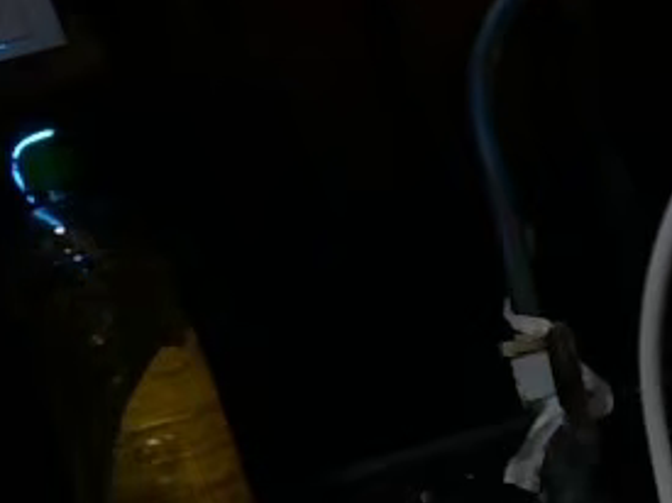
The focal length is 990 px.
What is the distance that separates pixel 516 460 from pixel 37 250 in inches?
10.07

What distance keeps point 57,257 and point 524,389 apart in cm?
24.5

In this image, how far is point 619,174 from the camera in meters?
0.567

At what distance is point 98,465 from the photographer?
0.529m

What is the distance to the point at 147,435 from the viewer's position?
52.0 cm

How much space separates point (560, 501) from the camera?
0.525 metres

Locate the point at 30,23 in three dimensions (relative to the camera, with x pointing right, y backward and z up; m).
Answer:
(-0.155, -0.560, 0.116)

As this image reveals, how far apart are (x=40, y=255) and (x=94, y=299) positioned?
3.2 cm

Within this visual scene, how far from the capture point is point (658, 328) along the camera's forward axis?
1.510 ft

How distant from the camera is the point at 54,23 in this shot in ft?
1.844

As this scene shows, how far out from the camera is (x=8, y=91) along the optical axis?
56.4cm

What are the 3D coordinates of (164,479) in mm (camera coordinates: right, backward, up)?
(-88, -521, -119)

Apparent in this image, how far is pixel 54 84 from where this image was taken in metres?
0.565

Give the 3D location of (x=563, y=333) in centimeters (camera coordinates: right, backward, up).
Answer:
(11.3, -48.3, -4.0)

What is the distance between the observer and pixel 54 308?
0.511m
